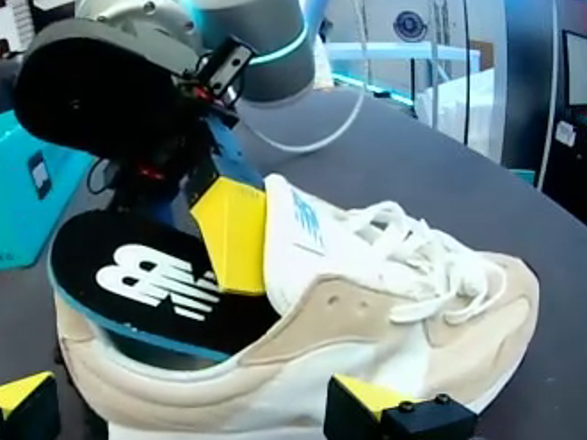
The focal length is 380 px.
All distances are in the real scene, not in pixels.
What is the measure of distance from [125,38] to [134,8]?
0.07 m

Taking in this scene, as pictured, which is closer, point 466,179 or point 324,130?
point 466,179

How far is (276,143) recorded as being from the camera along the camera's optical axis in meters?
0.61

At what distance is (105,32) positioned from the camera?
15.1cm

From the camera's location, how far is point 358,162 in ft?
1.75

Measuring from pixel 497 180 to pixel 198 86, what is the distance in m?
0.46

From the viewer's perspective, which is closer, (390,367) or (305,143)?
(390,367)

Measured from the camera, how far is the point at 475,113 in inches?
70.67

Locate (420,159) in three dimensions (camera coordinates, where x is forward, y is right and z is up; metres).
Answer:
(0.543, 0.196, 0.090)

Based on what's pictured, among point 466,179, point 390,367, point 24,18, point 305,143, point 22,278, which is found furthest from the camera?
point 24,18

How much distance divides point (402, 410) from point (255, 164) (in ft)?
1.60

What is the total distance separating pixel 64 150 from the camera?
19.04 inches

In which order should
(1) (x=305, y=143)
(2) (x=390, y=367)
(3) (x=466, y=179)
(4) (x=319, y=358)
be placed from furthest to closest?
(1) (x=305, y=143), (3) (x=466, y=179), (2) (x=390, y=367), (4) (x=319, y=358)

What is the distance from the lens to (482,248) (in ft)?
1.12

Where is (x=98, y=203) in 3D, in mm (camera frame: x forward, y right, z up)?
(460, -261, 24)

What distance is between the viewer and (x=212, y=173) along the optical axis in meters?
0.15

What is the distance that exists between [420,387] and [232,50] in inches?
7.15

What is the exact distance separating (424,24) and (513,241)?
3.67 metres

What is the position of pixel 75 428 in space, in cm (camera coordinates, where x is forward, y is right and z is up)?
(17.8, -12.7, -13.1)

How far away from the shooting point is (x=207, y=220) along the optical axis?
147mm

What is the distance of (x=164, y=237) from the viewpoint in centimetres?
16.8

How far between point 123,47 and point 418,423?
0.18 metres
